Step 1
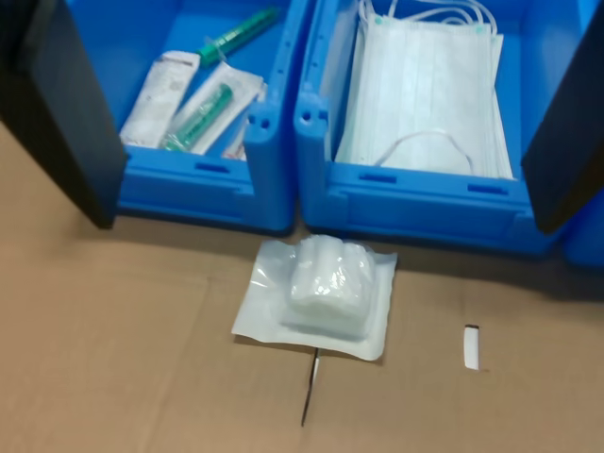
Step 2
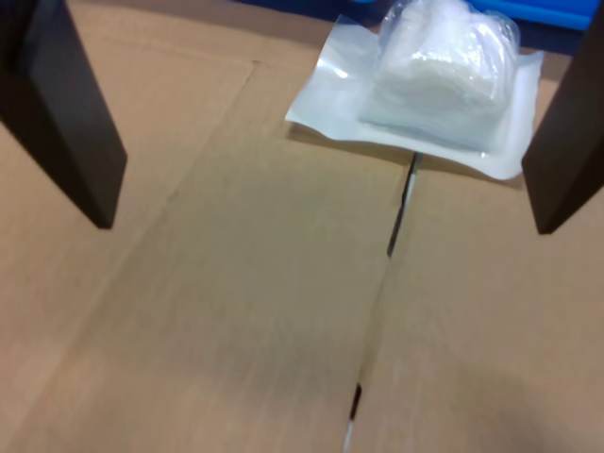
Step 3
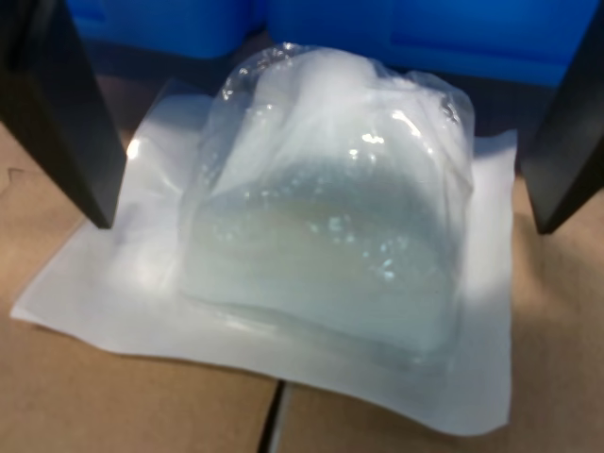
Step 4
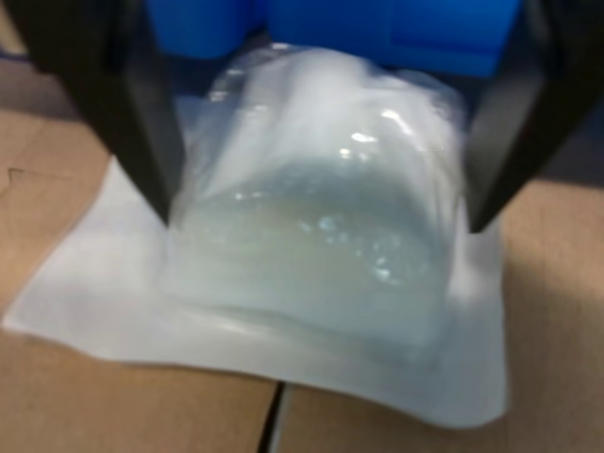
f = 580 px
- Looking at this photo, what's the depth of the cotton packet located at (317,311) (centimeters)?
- around 10.1 cm
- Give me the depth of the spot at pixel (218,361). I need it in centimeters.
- around 10.3 cm
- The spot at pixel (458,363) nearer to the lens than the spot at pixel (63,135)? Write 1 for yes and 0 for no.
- 1
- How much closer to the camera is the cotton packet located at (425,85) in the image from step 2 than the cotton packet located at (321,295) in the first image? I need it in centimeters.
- 11.4 cm
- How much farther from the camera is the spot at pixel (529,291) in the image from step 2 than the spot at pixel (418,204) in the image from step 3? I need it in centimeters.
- 7.9 cm
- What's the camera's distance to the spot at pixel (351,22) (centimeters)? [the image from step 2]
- around 25.3 cm
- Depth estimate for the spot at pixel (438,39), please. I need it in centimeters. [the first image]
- around 45.2 cm
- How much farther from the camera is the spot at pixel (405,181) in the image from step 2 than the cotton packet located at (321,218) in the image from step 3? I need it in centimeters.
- 11.1 cm
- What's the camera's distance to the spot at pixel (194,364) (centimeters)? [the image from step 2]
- around 15.8 cm
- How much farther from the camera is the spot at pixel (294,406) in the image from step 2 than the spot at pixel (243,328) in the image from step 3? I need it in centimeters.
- 4.7 cm
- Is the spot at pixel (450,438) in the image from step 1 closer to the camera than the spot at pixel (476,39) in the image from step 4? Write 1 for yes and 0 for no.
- 0
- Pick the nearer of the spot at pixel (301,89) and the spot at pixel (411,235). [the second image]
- the spot at pixel (411,235)
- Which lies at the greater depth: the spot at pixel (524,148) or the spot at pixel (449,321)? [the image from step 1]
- the spot at pixel (524,148)
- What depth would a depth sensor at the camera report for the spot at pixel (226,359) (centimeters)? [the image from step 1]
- around 32.2 cm
